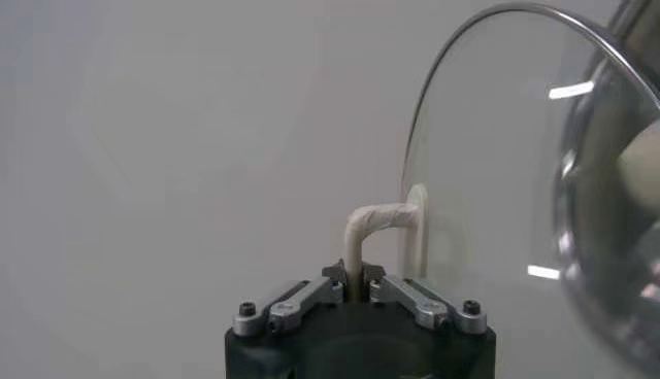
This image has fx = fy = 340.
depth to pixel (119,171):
515 millimetres
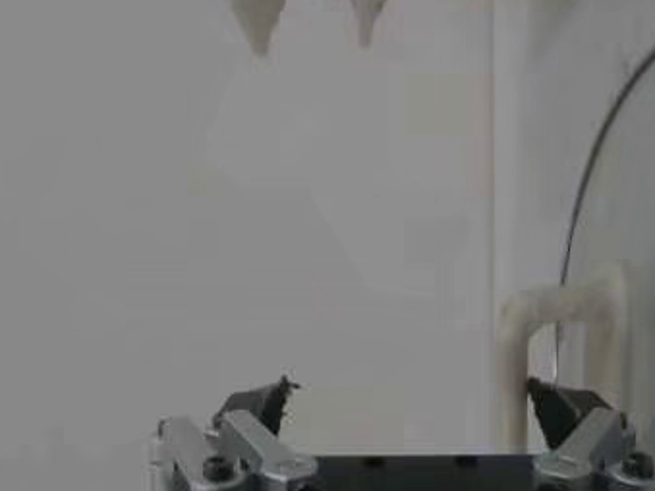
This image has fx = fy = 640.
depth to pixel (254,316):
596 millimetres
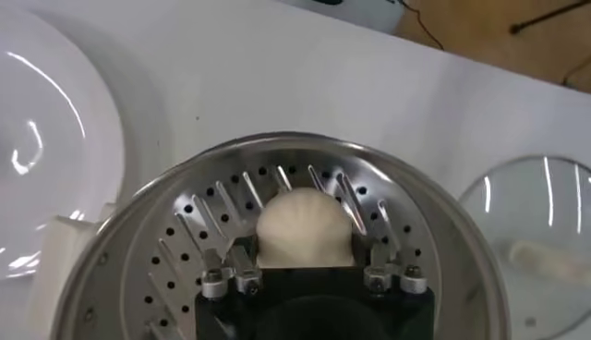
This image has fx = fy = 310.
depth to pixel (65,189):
372 millimetres
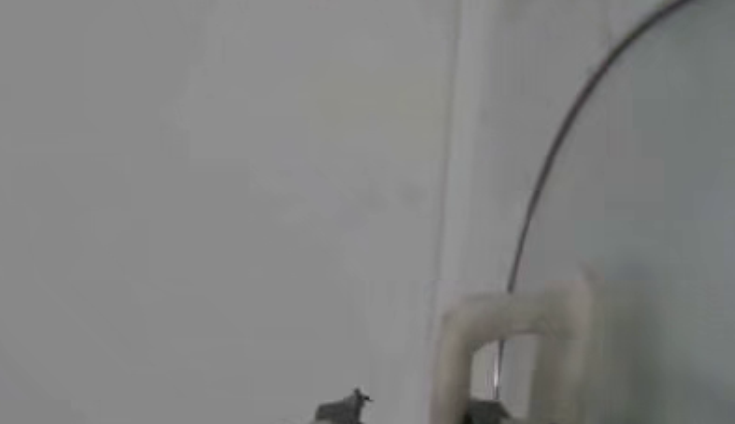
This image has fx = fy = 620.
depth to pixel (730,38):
181 millimetres
